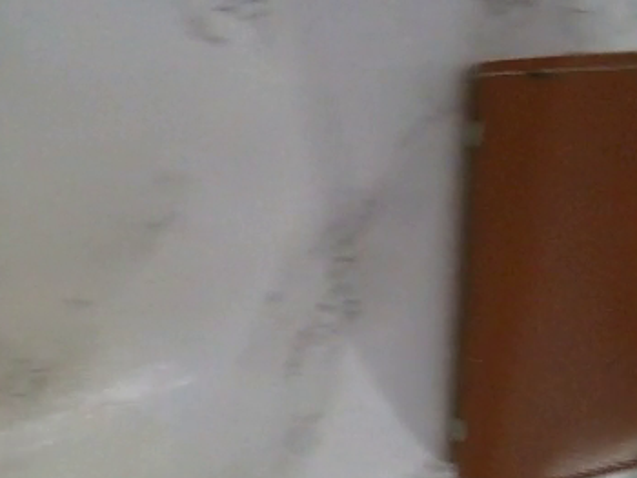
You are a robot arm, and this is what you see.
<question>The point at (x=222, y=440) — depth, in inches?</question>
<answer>5.2 inches</answer>
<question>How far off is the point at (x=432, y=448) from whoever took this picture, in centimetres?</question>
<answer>18.1 centimetres</answer>
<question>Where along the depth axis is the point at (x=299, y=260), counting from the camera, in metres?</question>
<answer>0.141 metres</answer>
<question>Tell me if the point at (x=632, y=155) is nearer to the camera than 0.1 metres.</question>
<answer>No</answer>
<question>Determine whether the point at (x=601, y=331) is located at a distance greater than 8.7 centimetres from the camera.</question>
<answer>Yes</answer>
